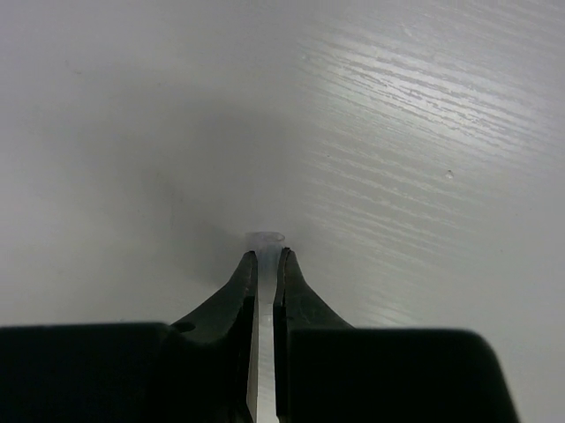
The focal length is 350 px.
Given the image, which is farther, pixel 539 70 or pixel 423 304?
pixel 423 304

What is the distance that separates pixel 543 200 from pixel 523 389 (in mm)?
95

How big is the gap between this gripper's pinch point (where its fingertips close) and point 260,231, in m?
0.01

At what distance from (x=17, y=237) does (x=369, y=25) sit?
0.559ft

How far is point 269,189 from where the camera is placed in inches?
5.69

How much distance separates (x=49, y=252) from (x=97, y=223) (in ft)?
0.09

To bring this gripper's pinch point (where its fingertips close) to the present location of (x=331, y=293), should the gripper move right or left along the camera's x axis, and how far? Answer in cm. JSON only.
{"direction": "right", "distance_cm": 2.6}

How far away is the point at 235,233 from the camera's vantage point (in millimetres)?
149

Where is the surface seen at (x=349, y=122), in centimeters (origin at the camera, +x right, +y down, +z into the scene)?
(2.6, -3.6, 13.7)

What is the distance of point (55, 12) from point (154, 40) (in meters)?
0.04

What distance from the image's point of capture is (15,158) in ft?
0.47

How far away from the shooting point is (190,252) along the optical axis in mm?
152

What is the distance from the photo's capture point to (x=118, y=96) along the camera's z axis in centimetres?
13.6

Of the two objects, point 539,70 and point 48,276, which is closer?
point 539,70

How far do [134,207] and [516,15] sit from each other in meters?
0.17

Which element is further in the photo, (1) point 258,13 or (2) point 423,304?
(2) point 423,304

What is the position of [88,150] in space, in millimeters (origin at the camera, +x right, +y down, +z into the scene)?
(-80, -26, 141)

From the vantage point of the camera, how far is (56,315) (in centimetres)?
16.0

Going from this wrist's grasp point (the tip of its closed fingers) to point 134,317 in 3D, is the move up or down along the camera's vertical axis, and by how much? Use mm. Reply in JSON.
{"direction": "down", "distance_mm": 29}

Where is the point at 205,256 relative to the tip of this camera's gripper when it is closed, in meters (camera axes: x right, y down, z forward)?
(-0.029, -0.001, 0.003)

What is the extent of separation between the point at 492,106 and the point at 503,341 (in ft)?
0.35

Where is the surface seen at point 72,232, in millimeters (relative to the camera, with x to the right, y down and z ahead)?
(-92, 8, 150)

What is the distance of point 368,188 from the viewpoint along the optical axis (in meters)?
0.14

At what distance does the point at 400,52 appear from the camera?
0.429ft

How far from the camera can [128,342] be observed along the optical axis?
0.03 metres
